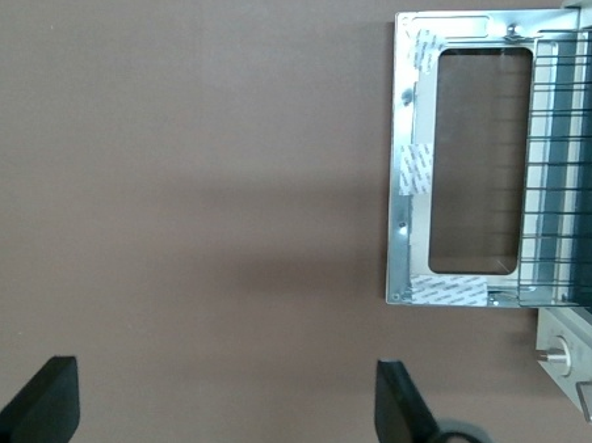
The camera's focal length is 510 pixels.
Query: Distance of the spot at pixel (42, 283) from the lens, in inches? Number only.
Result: 22.5
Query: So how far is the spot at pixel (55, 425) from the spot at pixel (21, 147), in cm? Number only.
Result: 49.4
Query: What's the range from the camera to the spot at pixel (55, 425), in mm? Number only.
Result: 124
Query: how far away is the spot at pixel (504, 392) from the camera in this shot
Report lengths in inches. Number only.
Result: 23.6
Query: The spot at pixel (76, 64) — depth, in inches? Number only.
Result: 20.2
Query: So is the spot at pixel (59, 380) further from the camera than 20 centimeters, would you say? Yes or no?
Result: No.
